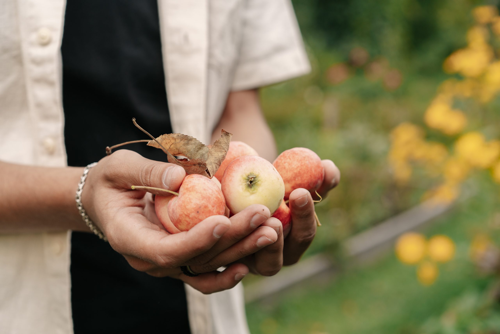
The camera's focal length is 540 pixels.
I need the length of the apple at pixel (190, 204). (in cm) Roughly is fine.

5 centimetres

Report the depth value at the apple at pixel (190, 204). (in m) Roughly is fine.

0.42 metres

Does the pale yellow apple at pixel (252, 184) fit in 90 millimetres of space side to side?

Yep

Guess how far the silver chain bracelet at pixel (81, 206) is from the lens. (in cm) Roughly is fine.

47 centimetres

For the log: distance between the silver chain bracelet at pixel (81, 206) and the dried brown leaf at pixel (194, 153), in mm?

114 millimetres

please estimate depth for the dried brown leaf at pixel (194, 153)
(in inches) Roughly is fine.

18 inches

